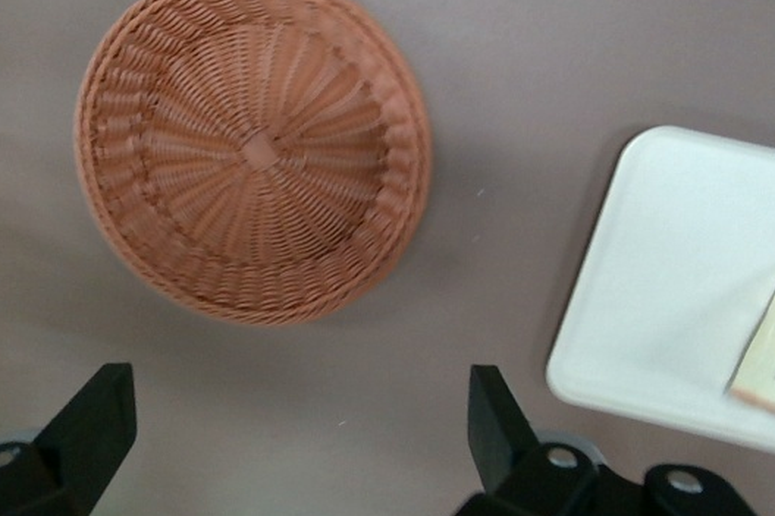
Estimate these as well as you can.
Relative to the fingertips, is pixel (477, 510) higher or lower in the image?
In the image, pixel (477, 510) appears lower than the fingertips.
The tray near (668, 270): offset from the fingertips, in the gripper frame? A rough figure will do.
Go 12 in right, 3 in down and 13 in forward.
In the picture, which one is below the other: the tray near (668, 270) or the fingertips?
The fingertips appear below the tray near (668, 270) in the picture.
